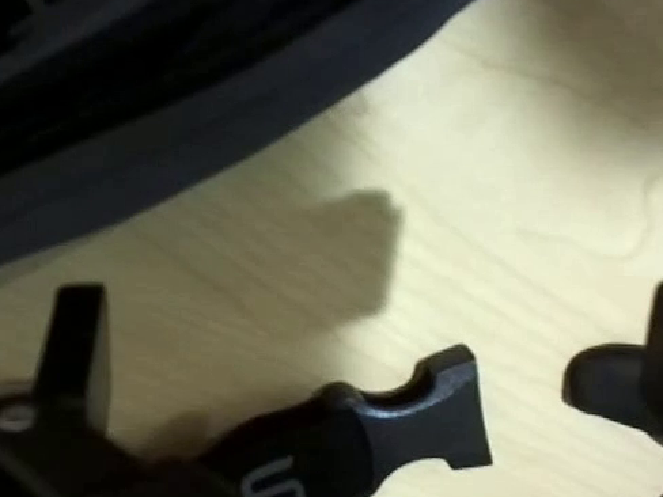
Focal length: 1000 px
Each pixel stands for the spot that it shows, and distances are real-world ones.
1. I'd like to know the distance between pixel (544, 403) and pixel (518, 489). Answer in a sentence.
It comes to 0.031 m.
2. Give me the range from the camera to pixel (518, 489). Answer in a sentence.
It's 0.294 m away.
3. How far away from the viewer does pixel (544, 403) sit? Answer in a sentence.
I'd say 0.280 m.
